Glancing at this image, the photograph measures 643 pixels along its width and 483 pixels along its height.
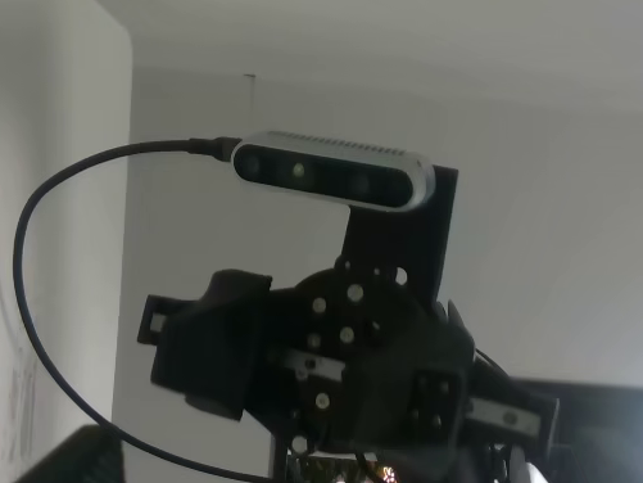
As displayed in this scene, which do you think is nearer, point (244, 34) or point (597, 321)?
point (244, 34)

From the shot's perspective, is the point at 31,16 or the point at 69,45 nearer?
the point at 31,16

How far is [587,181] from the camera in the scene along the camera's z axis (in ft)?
3.970

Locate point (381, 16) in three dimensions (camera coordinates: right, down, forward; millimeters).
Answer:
(63, -235, 820)

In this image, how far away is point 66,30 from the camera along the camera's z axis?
0.544m

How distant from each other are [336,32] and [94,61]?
0.352m

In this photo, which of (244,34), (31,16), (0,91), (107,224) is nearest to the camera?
(0,91)

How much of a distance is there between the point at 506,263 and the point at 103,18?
30.84 inches

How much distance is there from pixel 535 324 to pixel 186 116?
0.635 meters

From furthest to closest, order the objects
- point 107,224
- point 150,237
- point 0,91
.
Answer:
1. point 150,237
2. point 107,224
3. point 0,91

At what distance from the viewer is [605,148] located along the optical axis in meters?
1.201

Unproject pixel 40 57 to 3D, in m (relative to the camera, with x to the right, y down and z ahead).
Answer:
(-0.176, -0.115, 0.497)

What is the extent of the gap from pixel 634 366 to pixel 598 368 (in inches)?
2.33

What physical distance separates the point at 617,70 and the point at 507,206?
297 millimetres

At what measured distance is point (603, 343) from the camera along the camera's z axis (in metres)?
1.256

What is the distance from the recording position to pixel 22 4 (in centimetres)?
46.3

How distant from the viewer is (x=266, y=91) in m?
1.166

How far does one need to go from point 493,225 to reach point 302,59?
1.341 feet

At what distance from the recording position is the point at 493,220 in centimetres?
121.5

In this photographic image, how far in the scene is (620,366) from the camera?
126.2cm

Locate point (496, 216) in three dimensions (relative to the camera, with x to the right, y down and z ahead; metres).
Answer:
(0.272, -0.039, 1.214)

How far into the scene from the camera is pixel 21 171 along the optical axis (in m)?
0.478

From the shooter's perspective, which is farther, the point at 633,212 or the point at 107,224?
the point at 633,212
